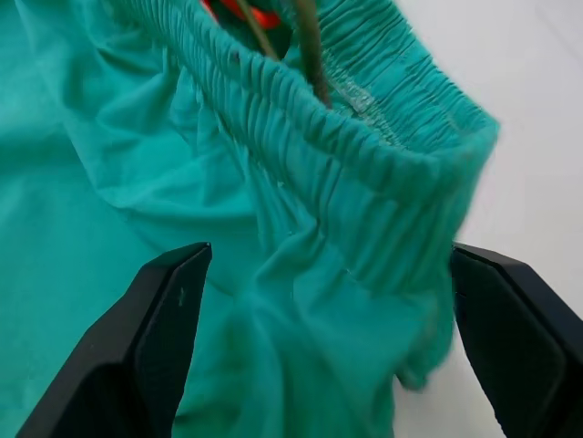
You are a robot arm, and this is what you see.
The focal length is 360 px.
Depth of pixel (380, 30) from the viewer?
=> 12.0 centimeters
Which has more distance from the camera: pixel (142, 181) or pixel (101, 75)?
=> pixel (101, 75)
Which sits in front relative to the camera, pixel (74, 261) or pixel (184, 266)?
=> pixel (184, 266)
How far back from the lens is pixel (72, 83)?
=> 15.4 centimeters
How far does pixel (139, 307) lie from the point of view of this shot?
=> 6.5 centimeters
